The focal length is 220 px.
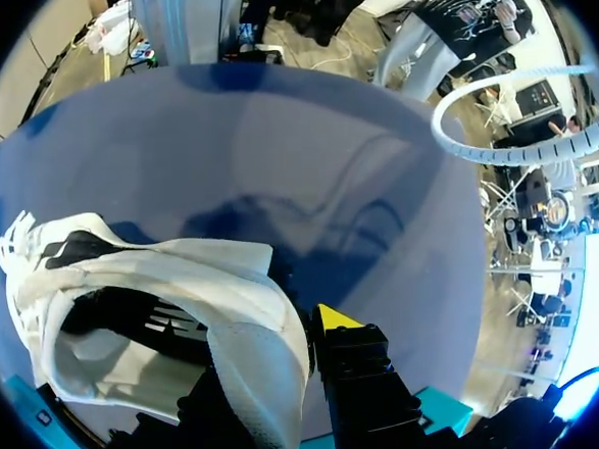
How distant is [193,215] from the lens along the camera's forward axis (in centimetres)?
23.1

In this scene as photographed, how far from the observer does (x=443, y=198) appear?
36.0 cm

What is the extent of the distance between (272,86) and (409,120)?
0.898 feet

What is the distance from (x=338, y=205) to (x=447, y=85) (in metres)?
2.720

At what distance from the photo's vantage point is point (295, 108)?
0.284 metres

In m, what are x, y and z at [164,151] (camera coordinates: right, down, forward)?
(-0.172, -0.093, 0.225)

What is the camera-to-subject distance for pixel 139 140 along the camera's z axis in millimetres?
215

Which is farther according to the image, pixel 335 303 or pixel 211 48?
pixel 211 48

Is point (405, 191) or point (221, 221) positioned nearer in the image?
point (221, 221)

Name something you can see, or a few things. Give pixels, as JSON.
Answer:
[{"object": "white shoe", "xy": [160, 281]}]

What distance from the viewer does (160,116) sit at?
226 millimetres

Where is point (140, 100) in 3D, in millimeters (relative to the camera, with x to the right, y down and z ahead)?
(-238, -184, 215)

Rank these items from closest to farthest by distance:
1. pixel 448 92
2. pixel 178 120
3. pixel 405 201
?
pixel 178 120
pixel 405 201
pixel 448 92

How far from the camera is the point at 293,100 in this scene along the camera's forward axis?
285 millimetres

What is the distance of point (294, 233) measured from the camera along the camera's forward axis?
0.869ft

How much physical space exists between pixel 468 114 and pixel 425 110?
8.939 feet

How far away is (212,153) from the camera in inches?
9.62

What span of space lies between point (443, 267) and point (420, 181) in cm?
17.2
